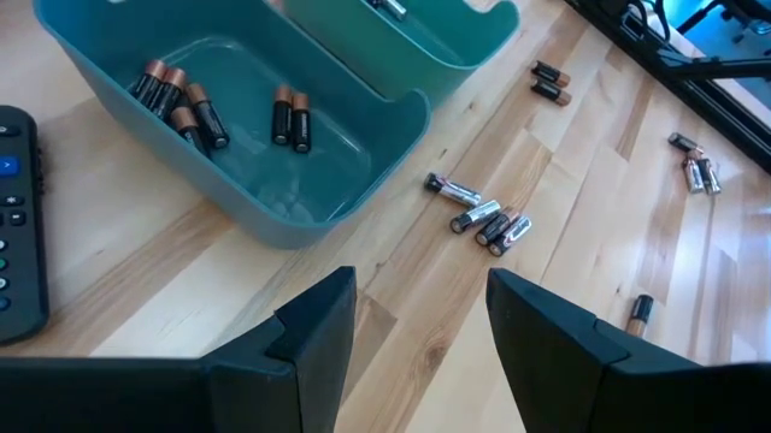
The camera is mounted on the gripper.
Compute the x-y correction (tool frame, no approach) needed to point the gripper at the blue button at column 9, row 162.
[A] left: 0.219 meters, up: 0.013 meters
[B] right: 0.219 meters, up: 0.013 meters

A

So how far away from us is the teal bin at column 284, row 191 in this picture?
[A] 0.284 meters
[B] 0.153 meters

A

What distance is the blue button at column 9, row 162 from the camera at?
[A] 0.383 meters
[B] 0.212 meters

B

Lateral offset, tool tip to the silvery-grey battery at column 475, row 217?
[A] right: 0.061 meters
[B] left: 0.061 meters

A

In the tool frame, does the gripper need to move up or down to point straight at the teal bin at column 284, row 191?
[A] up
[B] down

B

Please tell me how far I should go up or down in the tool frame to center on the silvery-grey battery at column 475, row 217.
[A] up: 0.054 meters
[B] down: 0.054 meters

B

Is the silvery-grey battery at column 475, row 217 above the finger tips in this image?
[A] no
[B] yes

B

